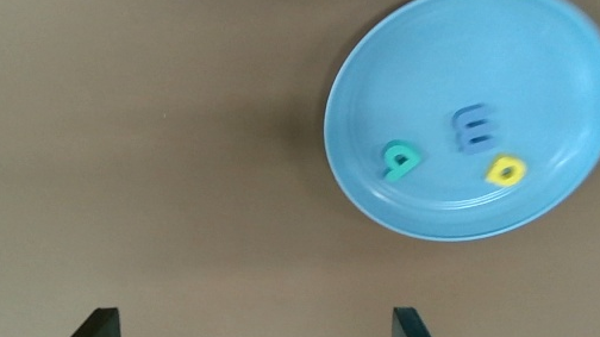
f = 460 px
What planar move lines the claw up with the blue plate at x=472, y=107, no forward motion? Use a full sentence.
To point right at the blue plate, I need to shift 14.4 centimeters right and 7.3 centimeters up.
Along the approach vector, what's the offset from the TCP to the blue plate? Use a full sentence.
In the gripper's forward direction, the gap from the tips to the blue plate measures 17.5 centimeters.
